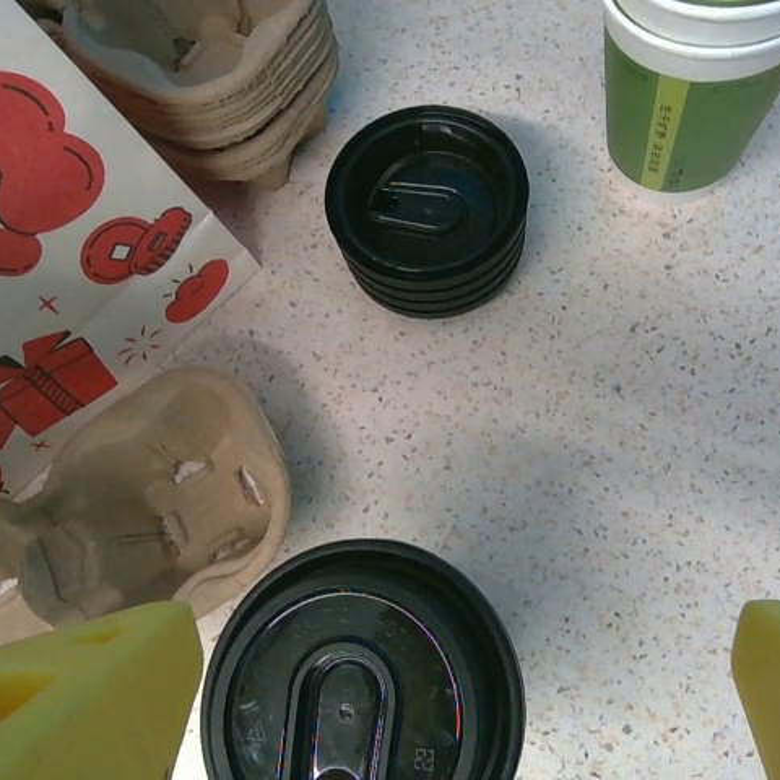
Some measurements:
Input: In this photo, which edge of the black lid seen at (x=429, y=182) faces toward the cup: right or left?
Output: Right
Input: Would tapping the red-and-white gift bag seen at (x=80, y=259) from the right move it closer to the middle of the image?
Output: No
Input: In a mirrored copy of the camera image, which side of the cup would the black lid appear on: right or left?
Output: Right
